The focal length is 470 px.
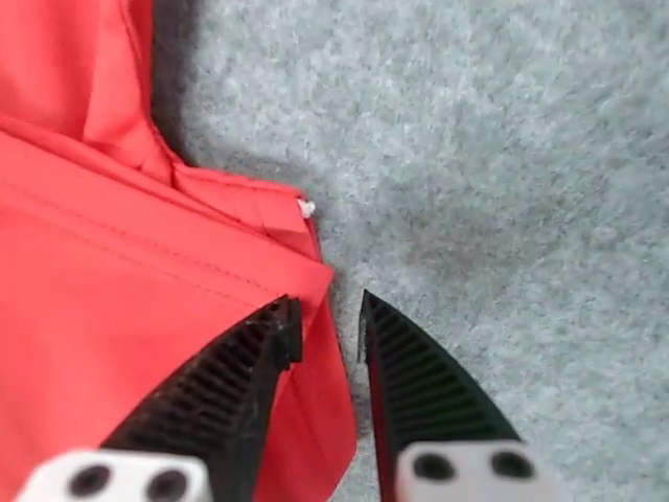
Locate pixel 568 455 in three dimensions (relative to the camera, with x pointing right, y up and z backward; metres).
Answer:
(0.089, -0.078, -0.176)

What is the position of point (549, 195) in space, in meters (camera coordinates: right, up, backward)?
(0.061, 0.014, -0.132)

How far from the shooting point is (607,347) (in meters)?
0.154

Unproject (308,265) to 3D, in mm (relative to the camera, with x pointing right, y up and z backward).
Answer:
(-6, -6, -135)

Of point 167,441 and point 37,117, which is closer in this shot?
point 167,441

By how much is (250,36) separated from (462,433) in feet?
0.325

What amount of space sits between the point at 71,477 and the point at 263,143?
0.086m

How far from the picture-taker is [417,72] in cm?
11.8

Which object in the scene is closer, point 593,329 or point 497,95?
point 497,95

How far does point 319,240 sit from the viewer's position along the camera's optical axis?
0.140 meters

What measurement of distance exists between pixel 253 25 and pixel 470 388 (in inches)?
3.75

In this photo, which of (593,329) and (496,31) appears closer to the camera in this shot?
(496,31)

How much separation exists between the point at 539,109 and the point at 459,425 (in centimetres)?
8.2

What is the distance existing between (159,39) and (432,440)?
109 millimetres

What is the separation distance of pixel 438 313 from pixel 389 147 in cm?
5.6

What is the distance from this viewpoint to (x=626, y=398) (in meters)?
0.163

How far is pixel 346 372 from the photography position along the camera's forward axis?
16.1 centimetres

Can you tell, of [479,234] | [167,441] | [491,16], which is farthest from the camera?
[479,234]

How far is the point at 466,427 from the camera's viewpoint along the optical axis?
0.083m

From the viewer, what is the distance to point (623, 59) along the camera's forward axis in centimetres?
11.5

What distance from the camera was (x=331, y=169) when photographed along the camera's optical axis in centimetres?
13.0

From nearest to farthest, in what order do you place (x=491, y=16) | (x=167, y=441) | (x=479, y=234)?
(x=167, y=441), (x=491, y=16), (x=479, y=234)

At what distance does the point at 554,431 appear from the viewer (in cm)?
17.1
